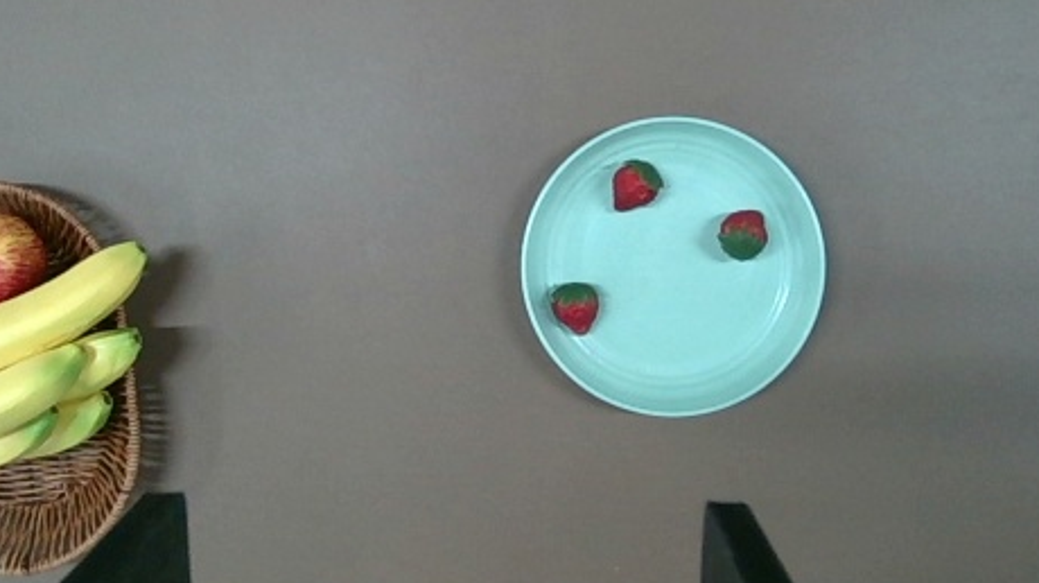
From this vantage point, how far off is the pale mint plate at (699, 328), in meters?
Depth: 0.598 meters.
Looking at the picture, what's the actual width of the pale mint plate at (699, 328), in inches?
I'd put it at 7.8 inches.
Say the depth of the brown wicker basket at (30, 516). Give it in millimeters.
Close to 637 millimeters.
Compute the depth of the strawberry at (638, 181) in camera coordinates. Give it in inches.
Somewhere near 22.4 inches.
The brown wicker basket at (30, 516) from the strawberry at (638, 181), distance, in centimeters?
Estimated: 50.2 centimeters.
